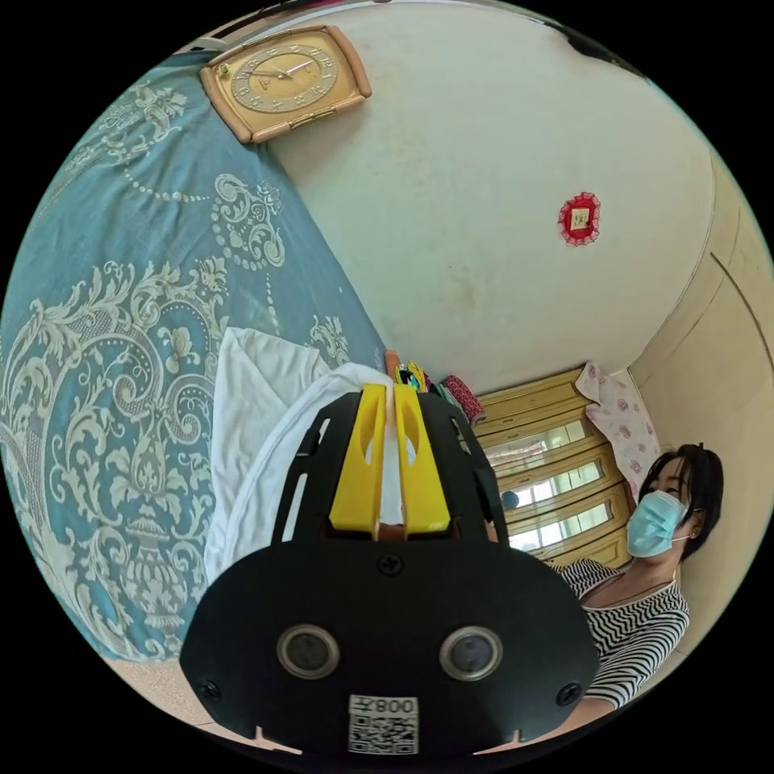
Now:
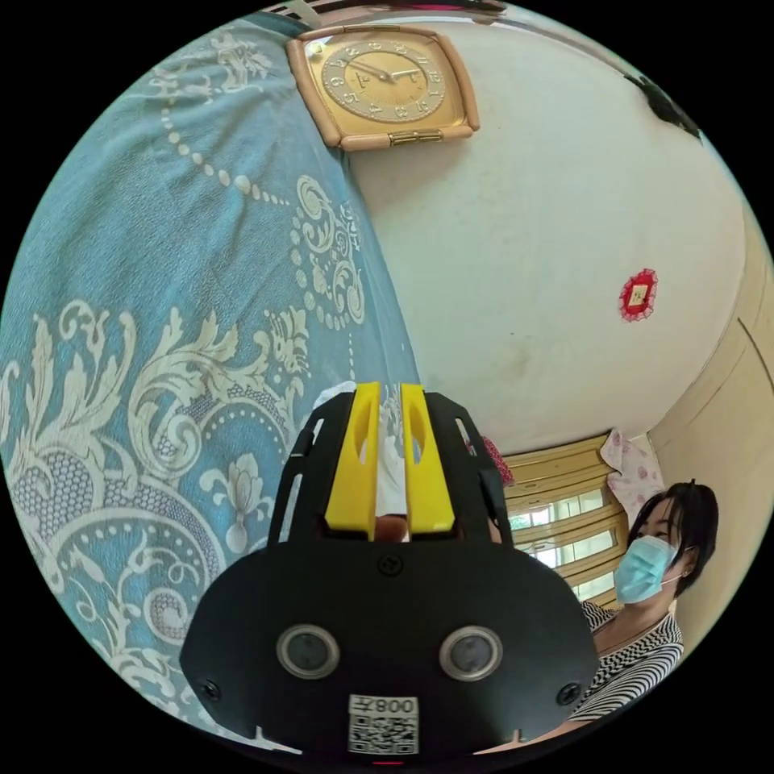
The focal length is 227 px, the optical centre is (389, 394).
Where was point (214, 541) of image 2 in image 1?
[160, 362]
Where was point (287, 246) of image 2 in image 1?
[209, 223]
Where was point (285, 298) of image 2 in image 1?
[209, 252]
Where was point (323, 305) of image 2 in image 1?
[240, 254]
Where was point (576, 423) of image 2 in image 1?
[545, 356]
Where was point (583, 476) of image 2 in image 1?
[560, 409]
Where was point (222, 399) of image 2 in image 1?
[172, 299]
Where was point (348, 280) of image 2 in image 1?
[265, 237]
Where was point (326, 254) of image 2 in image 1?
[241, 222]
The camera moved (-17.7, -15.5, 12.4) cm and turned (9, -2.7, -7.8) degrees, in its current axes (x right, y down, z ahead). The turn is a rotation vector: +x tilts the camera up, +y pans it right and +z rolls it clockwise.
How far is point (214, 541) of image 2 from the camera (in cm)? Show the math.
In image 1: (160, 362)
Lens distortion: too large to triangulate
Estimated depth ~ 11.1 cm
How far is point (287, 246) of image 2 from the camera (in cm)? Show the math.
In image 1: (209, 223)
Lens distortion: too large to triangulate
Estimated depth ~ 23.9 cm
